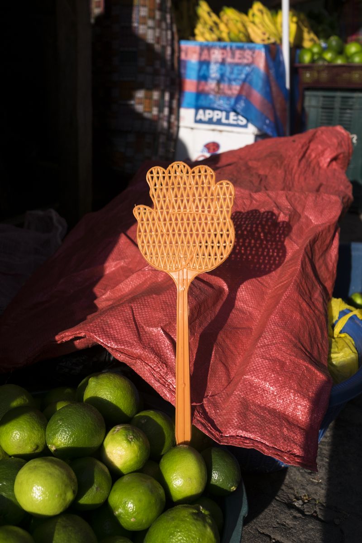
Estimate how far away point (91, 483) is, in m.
0.51
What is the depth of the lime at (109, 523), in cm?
59.2
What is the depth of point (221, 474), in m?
0.53
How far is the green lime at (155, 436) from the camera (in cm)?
57.5
